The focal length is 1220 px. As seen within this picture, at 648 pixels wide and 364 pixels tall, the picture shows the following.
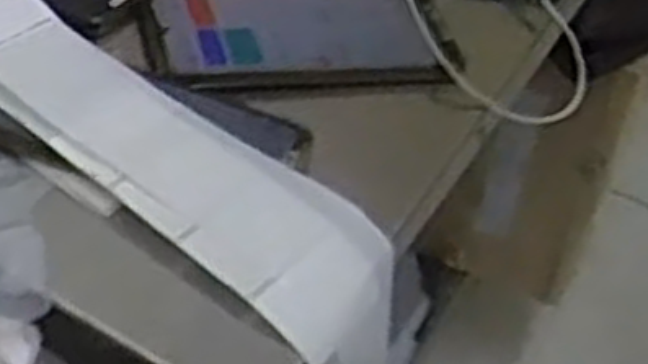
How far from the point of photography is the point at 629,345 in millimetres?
1603

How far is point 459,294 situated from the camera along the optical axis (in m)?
1.46

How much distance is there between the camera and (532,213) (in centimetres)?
133.6

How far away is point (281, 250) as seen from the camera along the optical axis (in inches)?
21.70

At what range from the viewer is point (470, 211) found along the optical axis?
1.37 m

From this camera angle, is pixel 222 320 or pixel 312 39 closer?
pixel 222 320

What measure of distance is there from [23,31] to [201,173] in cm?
12.9

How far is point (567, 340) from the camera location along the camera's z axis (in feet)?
5.11

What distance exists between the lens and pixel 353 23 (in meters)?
0.68

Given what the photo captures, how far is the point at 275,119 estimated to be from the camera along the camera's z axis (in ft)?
2.06

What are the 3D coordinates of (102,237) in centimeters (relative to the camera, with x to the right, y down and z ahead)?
(-10.3, 2.6, 56.4)

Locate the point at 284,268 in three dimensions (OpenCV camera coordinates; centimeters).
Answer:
(-1.8, 3.8, 54.5)

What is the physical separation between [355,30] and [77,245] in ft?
0.68

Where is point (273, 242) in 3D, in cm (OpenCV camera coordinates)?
(-2.3, 2.7, 55.4)

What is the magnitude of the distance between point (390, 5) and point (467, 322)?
2.741 feet

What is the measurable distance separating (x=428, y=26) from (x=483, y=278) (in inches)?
30.56

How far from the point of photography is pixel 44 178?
22.57 inches

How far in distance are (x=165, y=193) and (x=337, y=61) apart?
139 mm

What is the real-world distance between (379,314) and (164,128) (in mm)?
134
